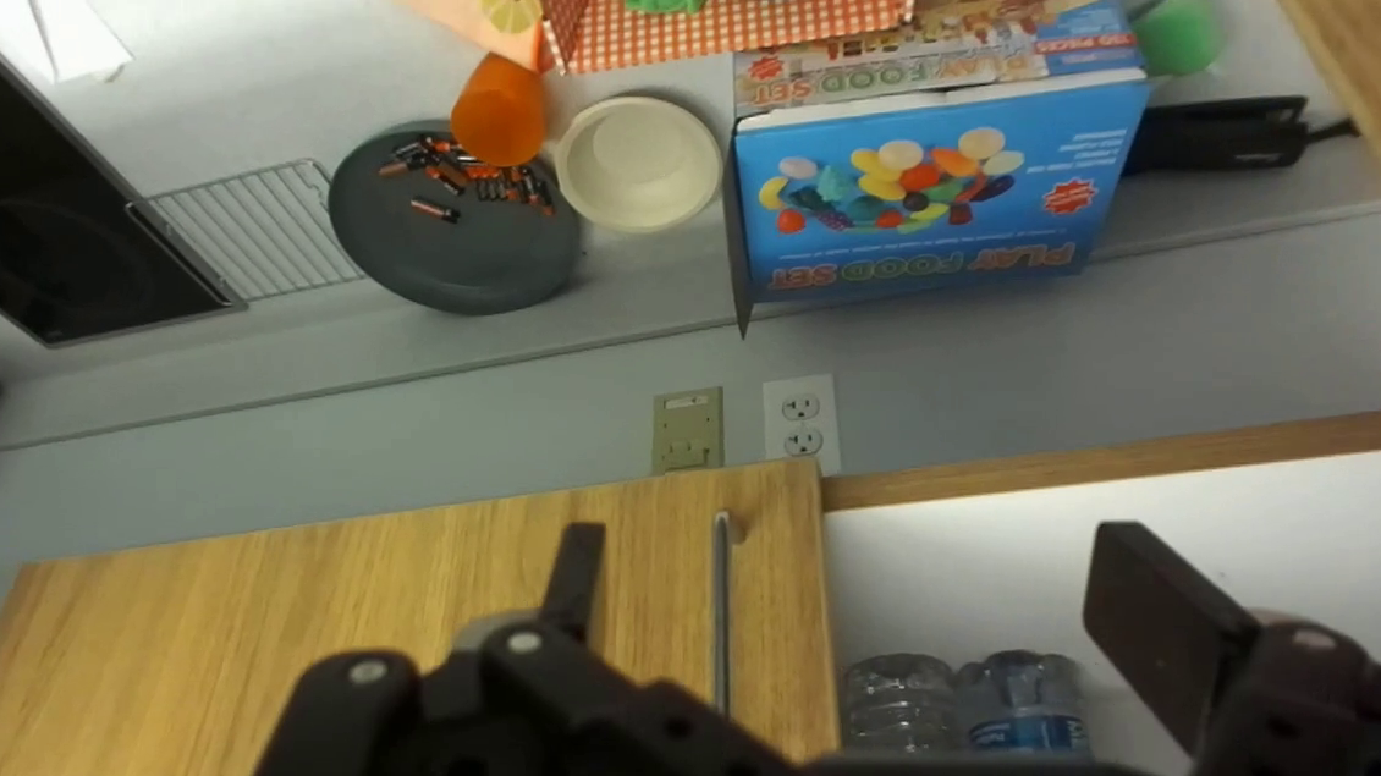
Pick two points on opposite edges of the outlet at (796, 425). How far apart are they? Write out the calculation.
Physical size: about 6.7 cm
Edges: (764, 427), (837, 424)
Size in pixels = sqrt((837 - 764)^2 + (427 - 424)^2) = 73 px
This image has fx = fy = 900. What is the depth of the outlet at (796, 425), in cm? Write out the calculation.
Depth = focal length * physical size / size in pixels = 900 * 6.7 / 73 = 82.6 cm
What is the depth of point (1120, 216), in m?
0.824
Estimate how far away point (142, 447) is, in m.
1.103
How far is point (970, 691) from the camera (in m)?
0.534
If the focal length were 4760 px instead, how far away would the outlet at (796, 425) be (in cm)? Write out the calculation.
Depth = focal length * physical size / size in pixels = 4760 * 6.7 / 73 = 436.9 cm
